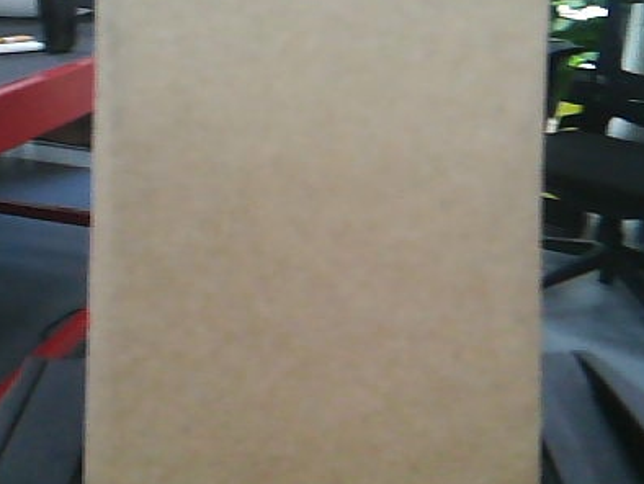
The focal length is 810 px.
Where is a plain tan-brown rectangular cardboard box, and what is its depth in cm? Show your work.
Position in the image: (314, 216)
Opposite edges: (94, 210), (538, 217)
Size in pixels = sqrt((538 - 94)^2 + (217 - 210)^2) = 444 px
Real size: about 4.5 cm
Distance = focal length * real size / size in pixels = 810 * 4.5 / 444 = 8.2 cm
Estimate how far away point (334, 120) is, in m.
0.081
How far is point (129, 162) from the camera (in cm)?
8.2
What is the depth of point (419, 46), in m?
0.081
